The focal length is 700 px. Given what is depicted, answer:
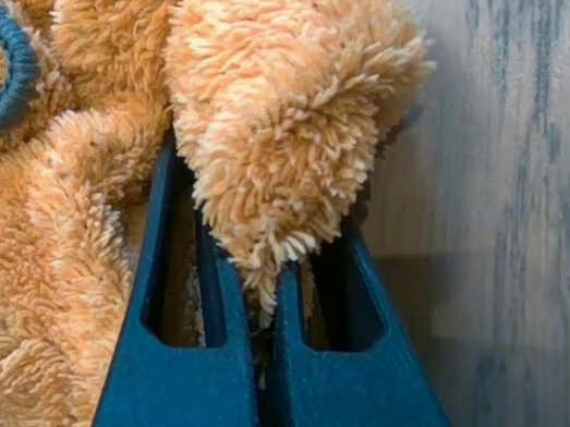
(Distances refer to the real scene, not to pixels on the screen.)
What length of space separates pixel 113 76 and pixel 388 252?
2.36 inches

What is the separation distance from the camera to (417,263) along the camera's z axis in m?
0.14

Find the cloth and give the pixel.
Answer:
(140, 87)

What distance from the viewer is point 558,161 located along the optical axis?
0.13 metres

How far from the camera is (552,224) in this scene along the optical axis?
12.9cm

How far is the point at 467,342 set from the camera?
13.2 cm

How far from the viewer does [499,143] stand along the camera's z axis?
0.431 ft

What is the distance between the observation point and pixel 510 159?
0.429 ft

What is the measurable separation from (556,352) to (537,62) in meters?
0.05

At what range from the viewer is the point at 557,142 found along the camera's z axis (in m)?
0.13

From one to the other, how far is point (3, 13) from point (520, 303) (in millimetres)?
105

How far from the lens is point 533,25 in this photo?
130 mm

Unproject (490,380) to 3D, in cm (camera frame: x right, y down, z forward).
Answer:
(3.5, 2.9, 13.1)

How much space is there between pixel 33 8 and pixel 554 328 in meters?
0.11

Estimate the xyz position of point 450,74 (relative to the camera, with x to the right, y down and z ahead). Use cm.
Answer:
(3.0, -2.6, 13.4)
